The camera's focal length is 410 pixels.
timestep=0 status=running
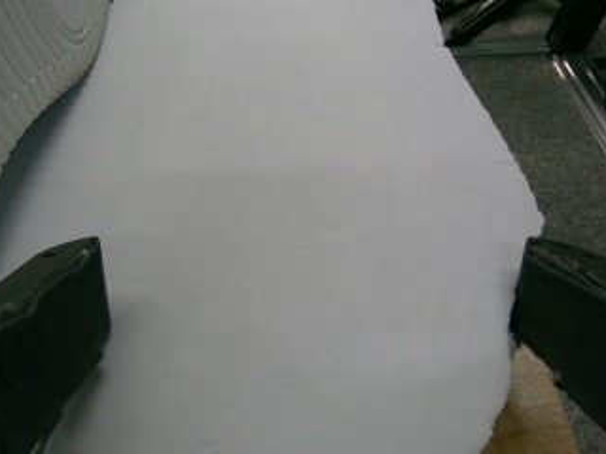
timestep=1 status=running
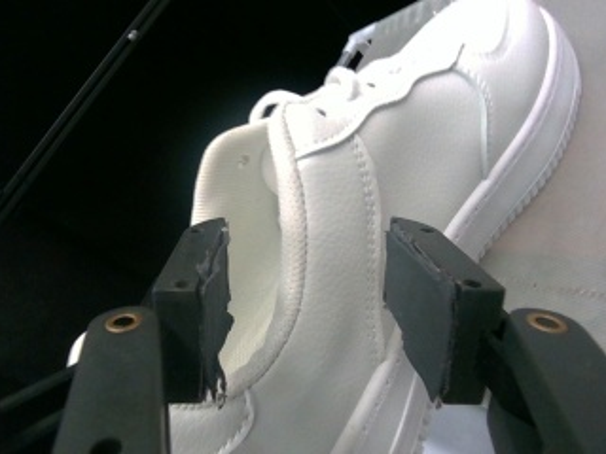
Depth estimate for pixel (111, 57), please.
About 37.7 inches from the camera.

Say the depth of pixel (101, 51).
37.8 inches, roughly.

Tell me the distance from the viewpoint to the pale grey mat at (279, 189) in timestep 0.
Maybe 4.6 inches.

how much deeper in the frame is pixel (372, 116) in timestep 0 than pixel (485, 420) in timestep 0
2.0 inches.

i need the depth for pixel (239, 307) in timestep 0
3.9 inches.

